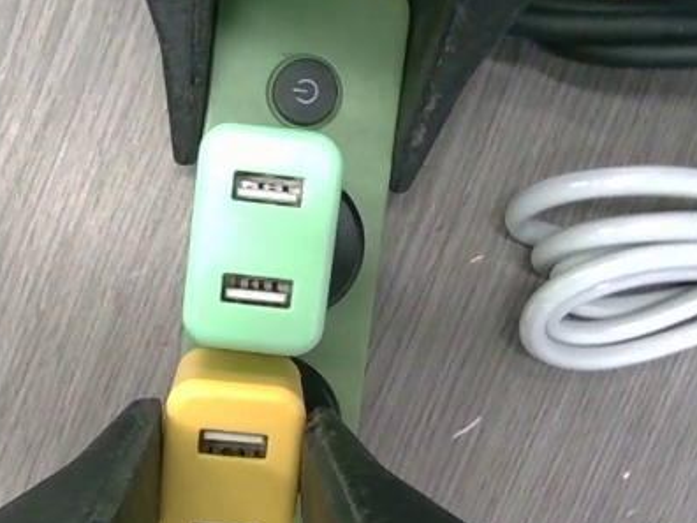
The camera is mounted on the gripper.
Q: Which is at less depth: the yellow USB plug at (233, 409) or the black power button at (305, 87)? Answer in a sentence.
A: From the camera's viewpoint, the closer of the yellow USB plug at (233, 409) and the black power button at (305, 87) is the yellow USB plug.
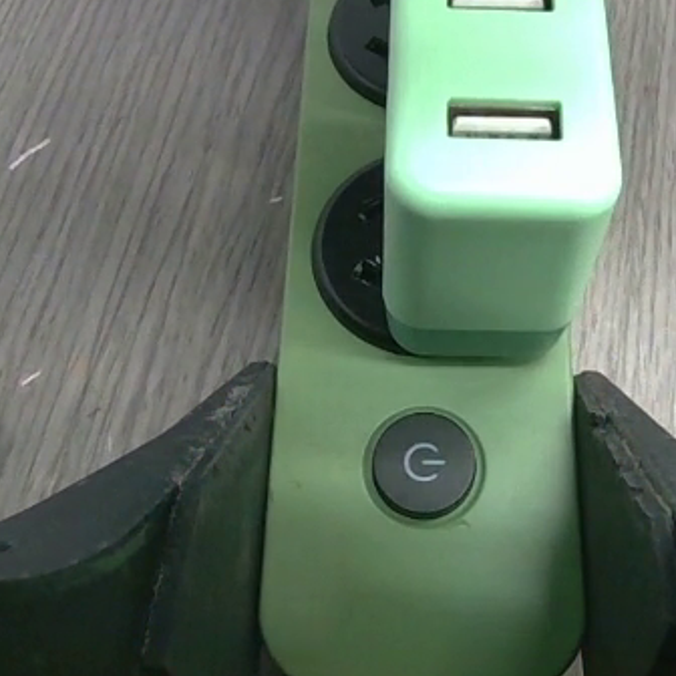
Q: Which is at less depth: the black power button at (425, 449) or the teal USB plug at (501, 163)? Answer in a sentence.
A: From the camera's viewpoint, the closer of the black power button at (425, 449) and the teal USB plug at (501, 163) is the teal USB plug.
